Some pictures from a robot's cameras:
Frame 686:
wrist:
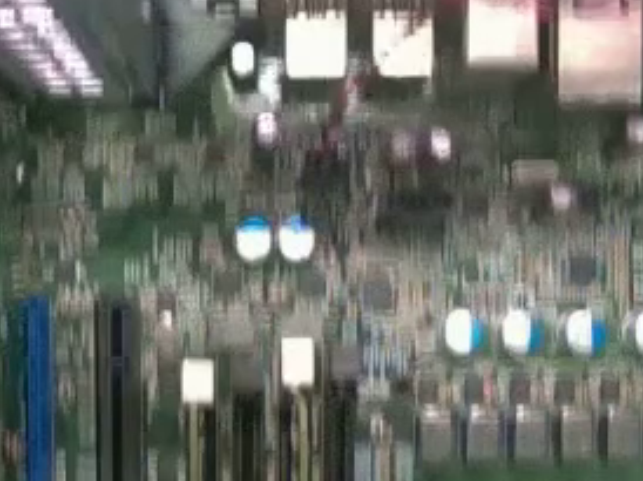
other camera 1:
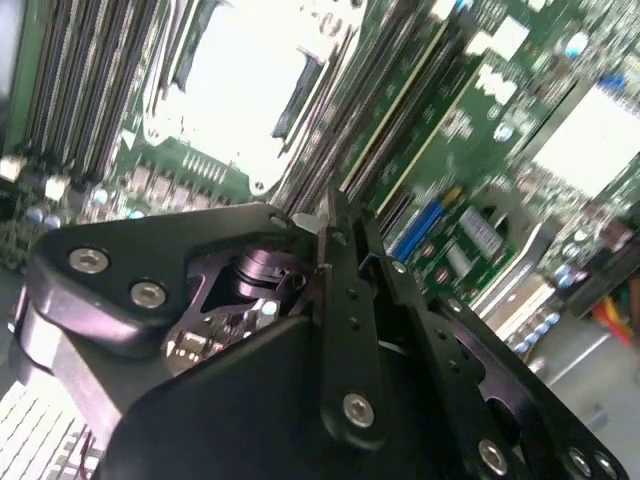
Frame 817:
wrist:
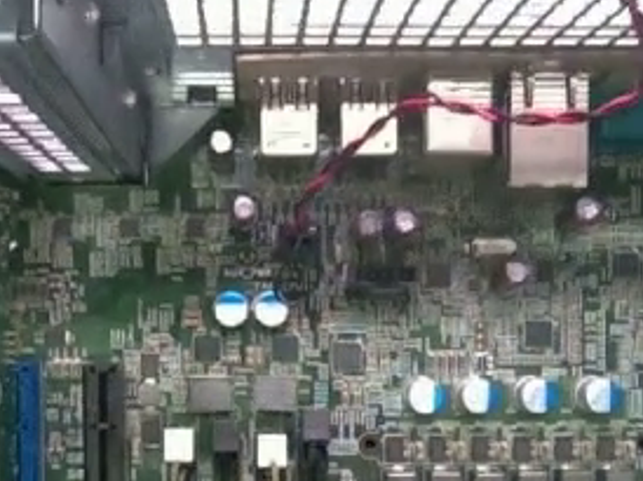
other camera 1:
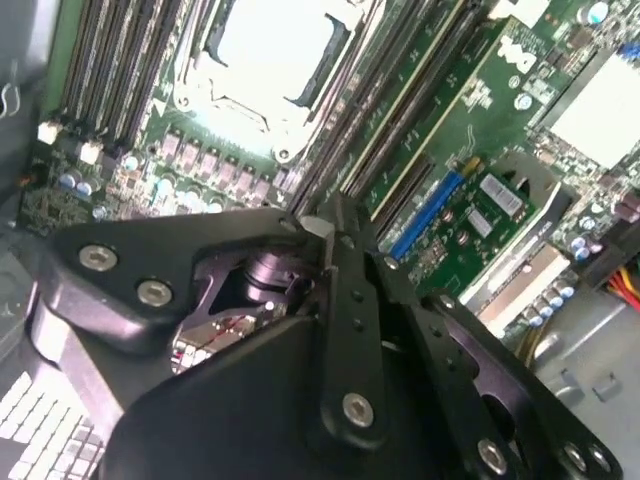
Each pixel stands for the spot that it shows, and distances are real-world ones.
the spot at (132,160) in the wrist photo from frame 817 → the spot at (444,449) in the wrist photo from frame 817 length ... 100 mm.
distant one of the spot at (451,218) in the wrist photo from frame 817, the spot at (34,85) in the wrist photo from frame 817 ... The spot at (451,218) in the wrist photo from frame 817.
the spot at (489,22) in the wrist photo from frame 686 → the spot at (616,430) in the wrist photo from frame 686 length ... 92 mm.
